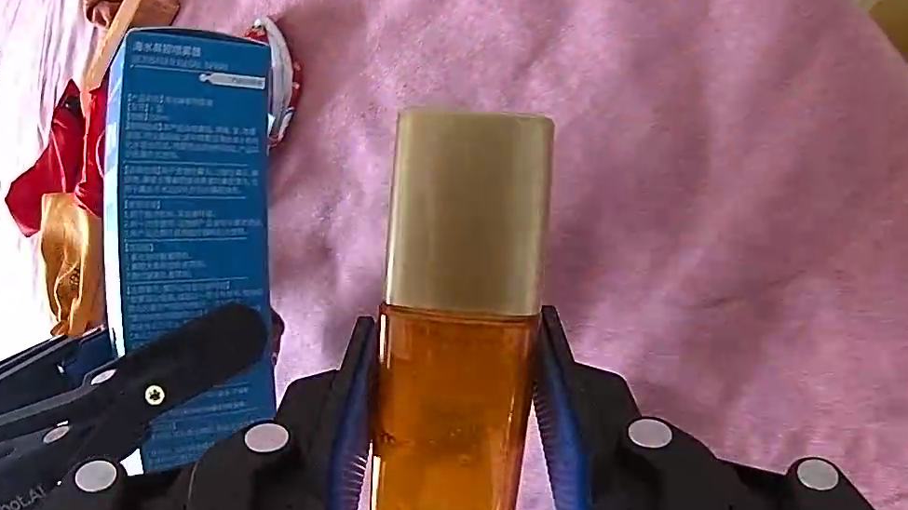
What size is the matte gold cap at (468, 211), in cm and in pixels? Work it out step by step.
Physical size ≈ 3.4 cm
Opposite edges: (460, 311), (477, 112)
Size in the image = sqrt((477 - 460)^2 + (311 - 112)^2) = 200 px
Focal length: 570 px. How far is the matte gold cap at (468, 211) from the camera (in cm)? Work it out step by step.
Distance from the camera = focal length * physical size / size in the image = 570 * 3.4 / 200 = 9.7 cm
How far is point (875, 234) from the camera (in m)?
0.162
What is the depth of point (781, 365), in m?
0.173
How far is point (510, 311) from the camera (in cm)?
9.6
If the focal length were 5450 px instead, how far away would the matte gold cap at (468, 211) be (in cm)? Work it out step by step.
Distance from the camera = focal length * physical size / size in the image = 5450 * 3.4 / 200 = 92.7 cm
